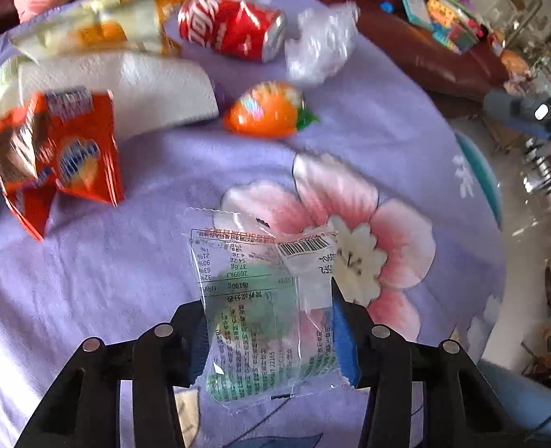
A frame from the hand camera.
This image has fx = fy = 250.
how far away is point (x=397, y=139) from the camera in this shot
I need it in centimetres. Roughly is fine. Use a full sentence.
Along the camera's viewing axis, point (x=397, y=139) is 21 centimetres out.
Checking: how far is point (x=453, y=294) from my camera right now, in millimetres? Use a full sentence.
The distance from the camera to point (x=453, y=294) is 169 millimetres.
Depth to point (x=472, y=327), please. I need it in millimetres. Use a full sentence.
Point (x=472, y=327) lies at roughly 165 millimetres from the camera.
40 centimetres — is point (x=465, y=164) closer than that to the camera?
Yes.
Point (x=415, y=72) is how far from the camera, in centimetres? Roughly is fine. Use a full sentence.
Seen from the camera, point (x=415, y=72) lies at a depth of 62 centimetres.
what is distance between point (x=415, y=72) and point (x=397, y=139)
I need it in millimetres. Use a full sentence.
The direct distance between point (x=415, y=72) and point (x=397, y=139) works out to 673 millimetres.
